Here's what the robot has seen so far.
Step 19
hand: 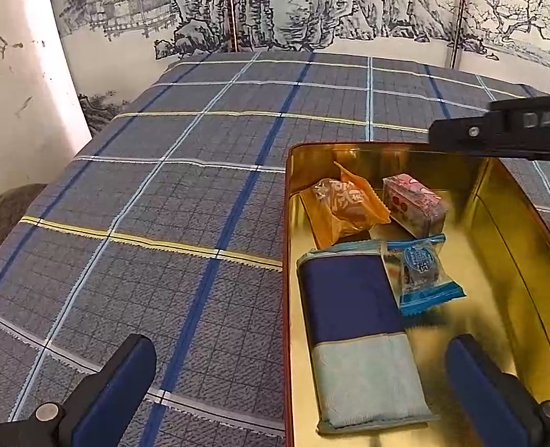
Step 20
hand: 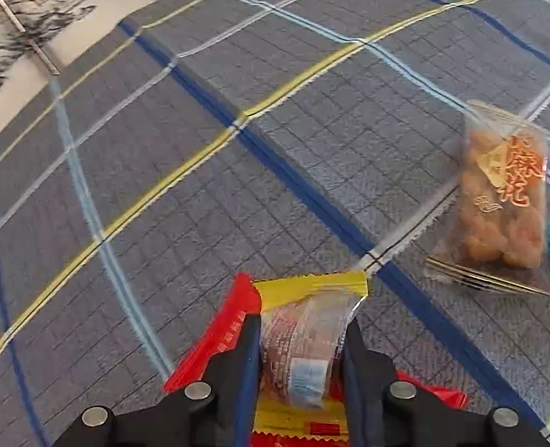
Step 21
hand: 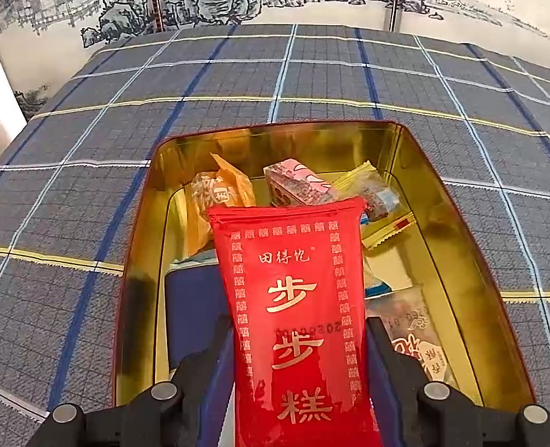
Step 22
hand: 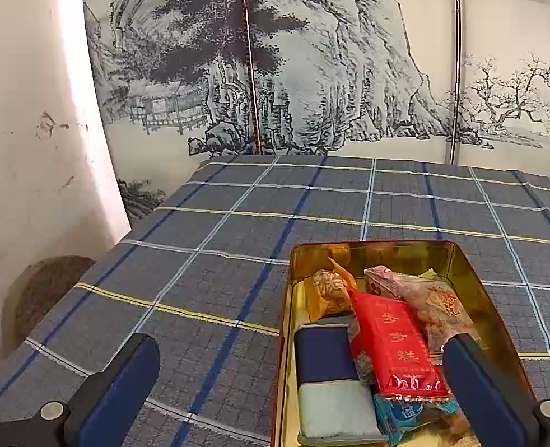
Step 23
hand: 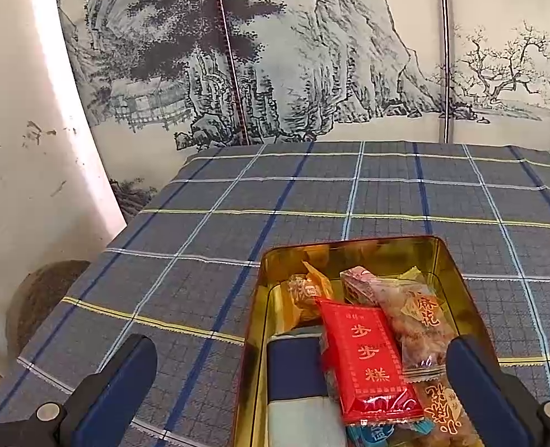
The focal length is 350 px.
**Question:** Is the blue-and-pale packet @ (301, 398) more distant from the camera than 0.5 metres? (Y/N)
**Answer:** N

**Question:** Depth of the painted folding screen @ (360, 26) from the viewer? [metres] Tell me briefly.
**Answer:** Estimated at 0.650 metres.

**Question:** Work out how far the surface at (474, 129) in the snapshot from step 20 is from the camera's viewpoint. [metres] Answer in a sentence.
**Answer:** It's 0.146 metres away.

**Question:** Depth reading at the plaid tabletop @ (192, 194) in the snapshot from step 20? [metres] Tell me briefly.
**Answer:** 0.184 metres, roughly.

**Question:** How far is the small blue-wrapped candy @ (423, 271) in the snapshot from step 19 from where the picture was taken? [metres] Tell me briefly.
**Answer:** Somewhere near 0.201 metres.

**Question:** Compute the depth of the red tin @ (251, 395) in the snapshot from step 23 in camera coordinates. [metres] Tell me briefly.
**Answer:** About 0.234 metres.

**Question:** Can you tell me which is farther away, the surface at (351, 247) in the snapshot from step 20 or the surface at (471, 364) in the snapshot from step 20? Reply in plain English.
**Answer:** Looks like the surface at (351, 247) in the snapshot from step 20.

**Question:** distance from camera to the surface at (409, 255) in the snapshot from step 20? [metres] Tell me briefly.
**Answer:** Somewhere near 0.140 metres.

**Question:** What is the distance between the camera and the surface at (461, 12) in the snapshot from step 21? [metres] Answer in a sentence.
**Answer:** Its depth is about 0.554 metres.

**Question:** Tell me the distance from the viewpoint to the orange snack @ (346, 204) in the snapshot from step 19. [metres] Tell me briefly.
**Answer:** Around 0.233 metres.

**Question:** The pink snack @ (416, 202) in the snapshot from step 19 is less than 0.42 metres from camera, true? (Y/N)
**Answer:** Y

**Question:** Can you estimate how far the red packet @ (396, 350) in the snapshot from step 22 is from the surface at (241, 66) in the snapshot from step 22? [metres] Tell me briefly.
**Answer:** Somewhere around 0.753 metres.

